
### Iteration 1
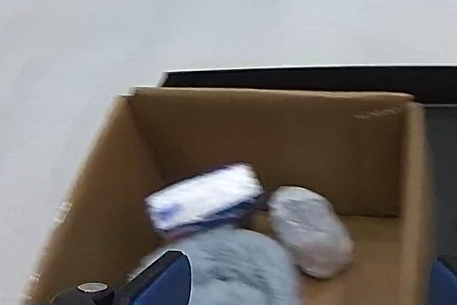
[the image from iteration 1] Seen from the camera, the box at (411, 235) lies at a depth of 19.7 cm.

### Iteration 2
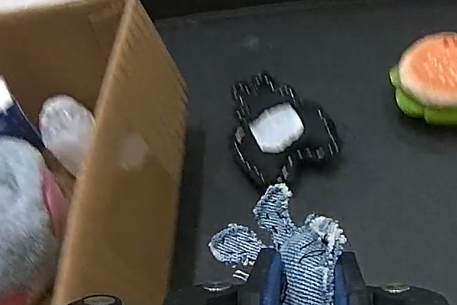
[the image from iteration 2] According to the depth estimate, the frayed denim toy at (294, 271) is 12.9 cm from the camera.
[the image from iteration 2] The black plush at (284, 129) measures 5.1 cm across.
